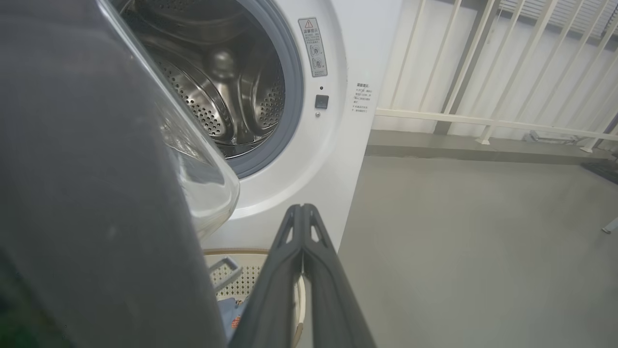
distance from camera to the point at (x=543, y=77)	47.0 in.
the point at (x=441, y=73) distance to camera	48.3 in.
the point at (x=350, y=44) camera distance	13.3 in.
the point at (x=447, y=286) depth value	24.4 in.
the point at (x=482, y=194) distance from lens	41.4 in.
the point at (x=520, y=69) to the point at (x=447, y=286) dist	46.3 in.
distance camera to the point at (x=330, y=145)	16.6 in.
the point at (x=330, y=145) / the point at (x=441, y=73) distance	44.7 in.
